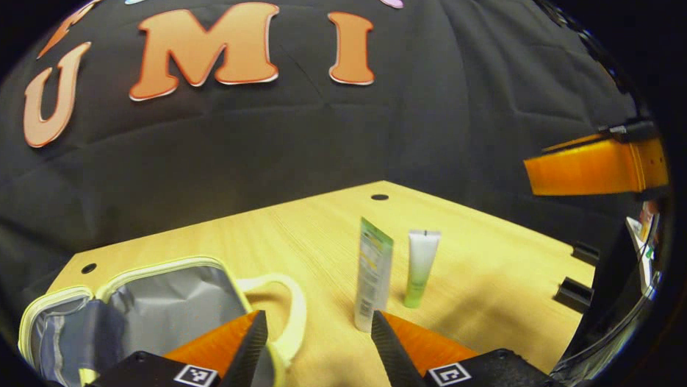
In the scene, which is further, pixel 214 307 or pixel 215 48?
pixel 215 48

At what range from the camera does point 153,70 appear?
22.4 centimetres

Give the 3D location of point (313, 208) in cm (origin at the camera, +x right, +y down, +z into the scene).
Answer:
(-5.5, 3.1, 42.3)

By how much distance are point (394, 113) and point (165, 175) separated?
493mm

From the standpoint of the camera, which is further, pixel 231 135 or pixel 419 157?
pixel 419 157

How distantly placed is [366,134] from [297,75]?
0.203 meters

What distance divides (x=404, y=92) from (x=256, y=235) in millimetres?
474

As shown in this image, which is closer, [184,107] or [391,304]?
[391,304]

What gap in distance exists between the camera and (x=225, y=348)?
0.236ft

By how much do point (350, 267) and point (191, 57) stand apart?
1.401ft

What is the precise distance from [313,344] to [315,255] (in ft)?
0.459

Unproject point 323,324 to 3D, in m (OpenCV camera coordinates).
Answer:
(-0.015, 0.132, 0.176)

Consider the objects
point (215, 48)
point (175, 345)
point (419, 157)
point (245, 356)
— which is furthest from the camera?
point (419, 157)

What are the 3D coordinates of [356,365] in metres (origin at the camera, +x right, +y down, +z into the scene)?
(0.015, 0.148, 0.133)

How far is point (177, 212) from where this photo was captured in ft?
1.128

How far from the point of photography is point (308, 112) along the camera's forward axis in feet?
1.329

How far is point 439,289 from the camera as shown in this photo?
0.213m

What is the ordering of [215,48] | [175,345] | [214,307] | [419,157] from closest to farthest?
[175,345]
[214,307]
[215,48]
[419,157]

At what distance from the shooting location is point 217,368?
0.055 meters

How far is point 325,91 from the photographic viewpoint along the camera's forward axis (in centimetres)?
40.6

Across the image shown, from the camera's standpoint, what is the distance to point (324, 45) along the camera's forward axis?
1.194 ft

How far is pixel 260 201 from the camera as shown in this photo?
426 mm

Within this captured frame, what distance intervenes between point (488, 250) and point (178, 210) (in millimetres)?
512
